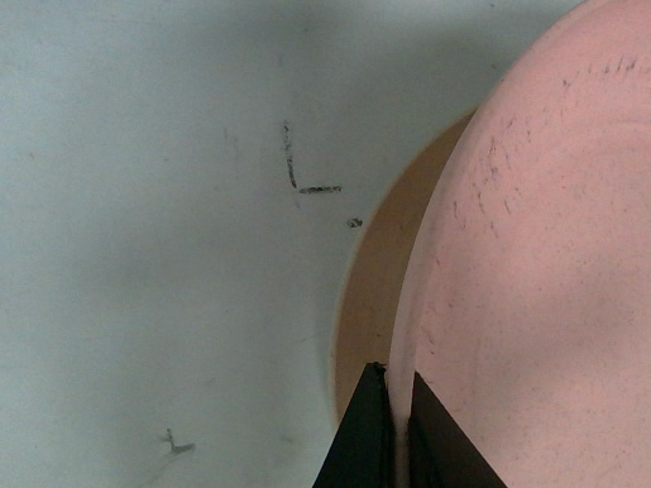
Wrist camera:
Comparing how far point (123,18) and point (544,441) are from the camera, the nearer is point (544,441).
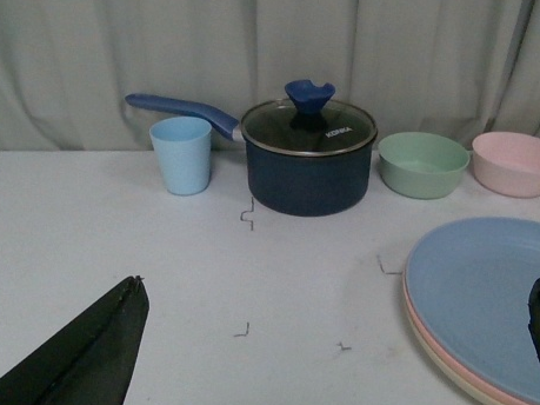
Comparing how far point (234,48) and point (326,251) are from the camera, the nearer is point (326,251).
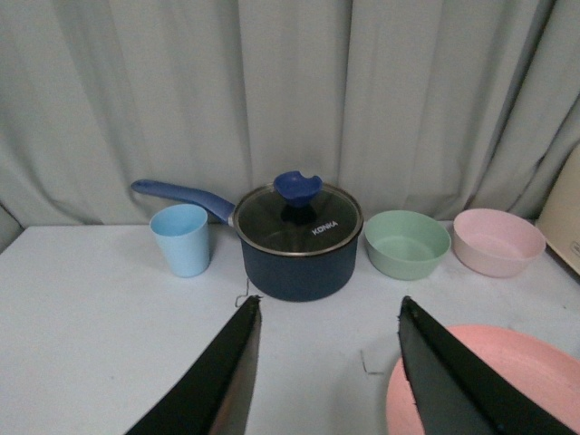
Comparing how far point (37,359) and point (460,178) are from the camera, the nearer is point (37,359).
